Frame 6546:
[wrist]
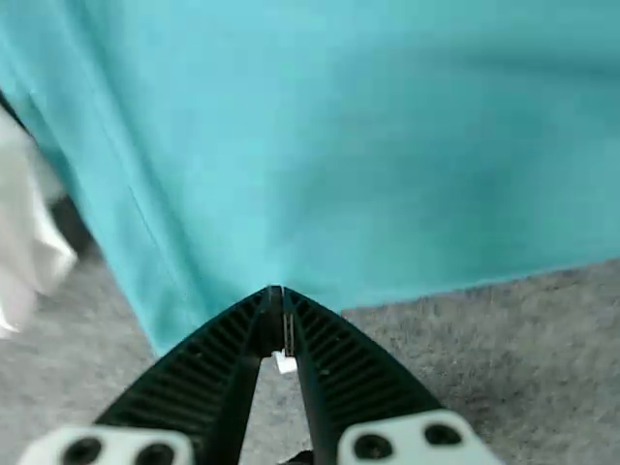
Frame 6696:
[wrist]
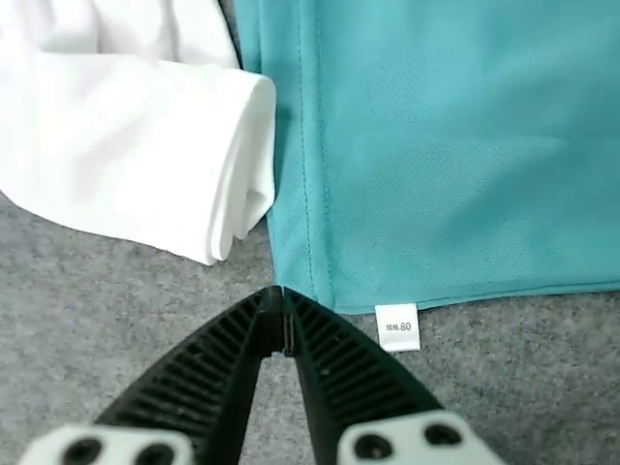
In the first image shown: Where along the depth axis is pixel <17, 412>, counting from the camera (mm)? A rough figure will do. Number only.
169
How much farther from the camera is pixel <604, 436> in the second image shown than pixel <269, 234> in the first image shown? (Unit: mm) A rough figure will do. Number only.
29
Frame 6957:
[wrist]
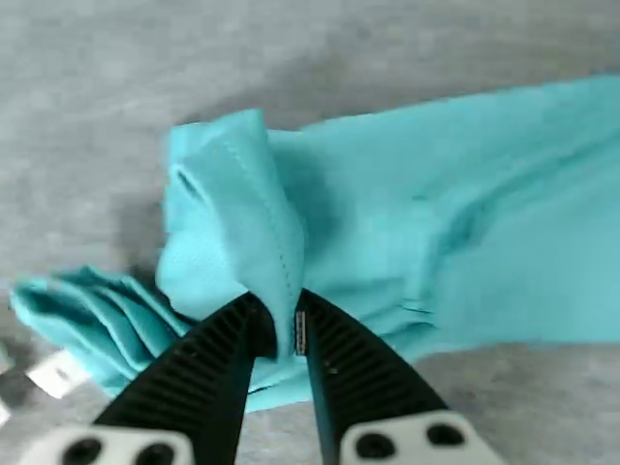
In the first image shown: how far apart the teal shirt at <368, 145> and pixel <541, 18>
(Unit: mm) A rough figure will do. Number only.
54
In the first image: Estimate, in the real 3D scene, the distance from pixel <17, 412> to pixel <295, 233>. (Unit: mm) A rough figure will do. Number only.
131
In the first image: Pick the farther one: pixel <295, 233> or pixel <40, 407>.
pixel <40, 407>
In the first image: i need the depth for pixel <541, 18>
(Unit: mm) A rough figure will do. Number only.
114
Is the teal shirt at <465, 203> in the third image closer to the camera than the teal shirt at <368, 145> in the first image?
No.
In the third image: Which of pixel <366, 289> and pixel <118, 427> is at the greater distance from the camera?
pixel <366, 289>
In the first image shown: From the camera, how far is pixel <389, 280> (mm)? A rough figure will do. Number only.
147
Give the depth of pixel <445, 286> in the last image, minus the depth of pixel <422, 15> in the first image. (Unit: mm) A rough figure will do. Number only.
53
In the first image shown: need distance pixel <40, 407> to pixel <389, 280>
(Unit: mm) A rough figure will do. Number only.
141
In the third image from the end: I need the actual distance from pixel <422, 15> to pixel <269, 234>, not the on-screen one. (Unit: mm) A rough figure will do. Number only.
74
